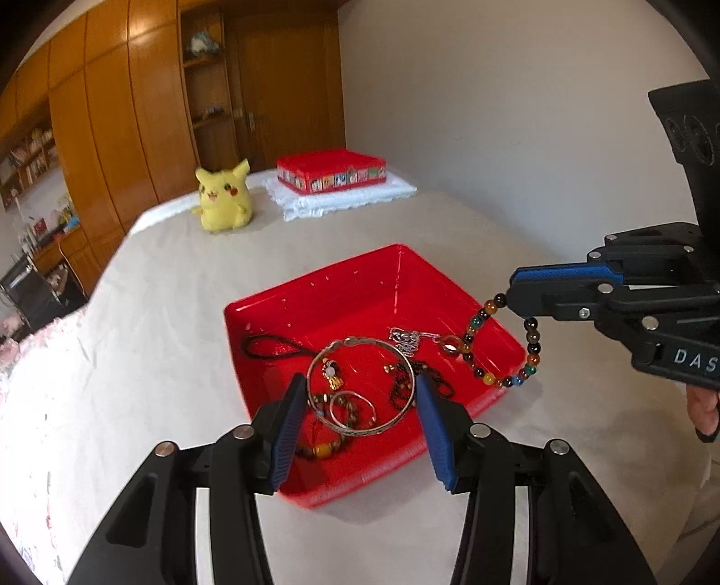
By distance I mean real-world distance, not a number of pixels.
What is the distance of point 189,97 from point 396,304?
7.316 feet

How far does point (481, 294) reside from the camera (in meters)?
0.390

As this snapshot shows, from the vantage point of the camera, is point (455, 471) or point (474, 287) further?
point (474, 287)

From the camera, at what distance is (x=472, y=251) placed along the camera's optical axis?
48.3 cm

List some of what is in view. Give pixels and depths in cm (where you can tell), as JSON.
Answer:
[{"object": "open red tin", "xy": [398, 279], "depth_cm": 40.4}, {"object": "white cloth", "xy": [342, 199], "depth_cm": 62.9}, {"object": "multicoloured bead bracelet", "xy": [502, 347]}, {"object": "silver bangle", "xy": [361, 428]}, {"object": "yellow plush", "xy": [223, 197], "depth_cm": 51.3}]

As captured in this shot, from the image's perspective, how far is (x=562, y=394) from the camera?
25.1cm

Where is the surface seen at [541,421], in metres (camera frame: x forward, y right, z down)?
(0.231, 0.197, 0.137)

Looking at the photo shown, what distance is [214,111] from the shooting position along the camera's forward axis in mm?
1478

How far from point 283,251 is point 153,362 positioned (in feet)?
0.979

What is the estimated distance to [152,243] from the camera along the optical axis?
23.34 inches

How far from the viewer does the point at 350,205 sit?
64.1 cm

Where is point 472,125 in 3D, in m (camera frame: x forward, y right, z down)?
(1.076, 0.532, -0.805)

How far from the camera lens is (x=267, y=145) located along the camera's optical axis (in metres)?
2.210

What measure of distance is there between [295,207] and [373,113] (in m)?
1.725

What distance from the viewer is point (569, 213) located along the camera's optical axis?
80.3cm

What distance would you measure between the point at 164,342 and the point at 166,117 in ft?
6.052

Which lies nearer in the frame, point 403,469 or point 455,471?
point 455,471

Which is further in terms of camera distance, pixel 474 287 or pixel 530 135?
pixel 530 135
